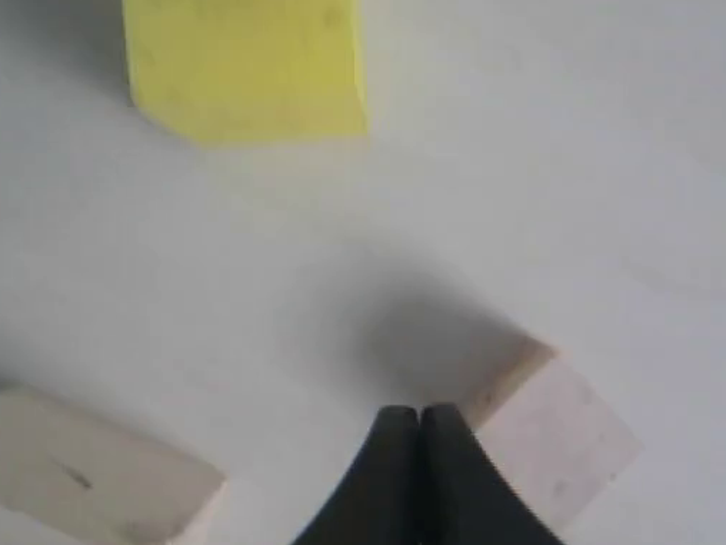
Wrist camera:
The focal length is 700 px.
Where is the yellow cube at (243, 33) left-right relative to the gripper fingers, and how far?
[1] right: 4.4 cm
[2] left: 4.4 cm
2
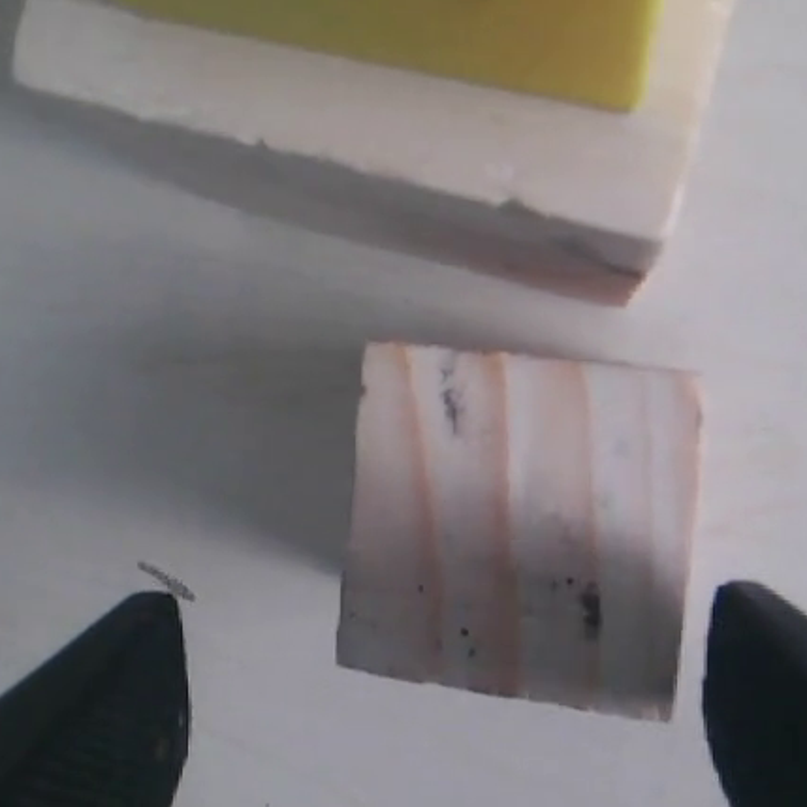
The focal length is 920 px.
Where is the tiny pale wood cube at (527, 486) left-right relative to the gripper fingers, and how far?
right: 1.2 cm
